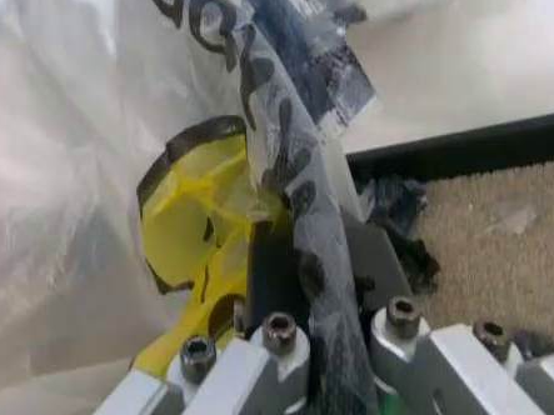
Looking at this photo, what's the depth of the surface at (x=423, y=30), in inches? 16.3 in.
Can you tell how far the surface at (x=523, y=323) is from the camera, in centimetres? 40.1 cm.
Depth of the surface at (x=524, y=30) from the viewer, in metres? 0.404 m.
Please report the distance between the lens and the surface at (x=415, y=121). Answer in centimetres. 48.2 cm.
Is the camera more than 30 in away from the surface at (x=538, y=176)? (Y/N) N.
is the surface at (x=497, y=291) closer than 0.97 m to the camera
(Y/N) Y.
